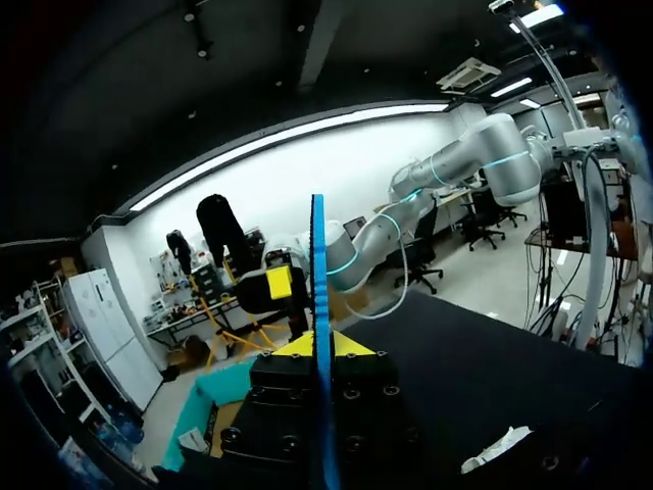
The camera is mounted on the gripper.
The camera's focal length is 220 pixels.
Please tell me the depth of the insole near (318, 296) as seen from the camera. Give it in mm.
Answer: 101 millimeters
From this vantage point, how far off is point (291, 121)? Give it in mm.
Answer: 2630 millimeters
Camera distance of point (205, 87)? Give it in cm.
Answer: 179.1 centimeters
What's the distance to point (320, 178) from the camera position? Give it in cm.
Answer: 313.1 centimeters
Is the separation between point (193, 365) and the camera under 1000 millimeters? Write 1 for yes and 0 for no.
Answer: 0
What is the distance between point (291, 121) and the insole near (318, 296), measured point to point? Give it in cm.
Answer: 315.6 centimeters
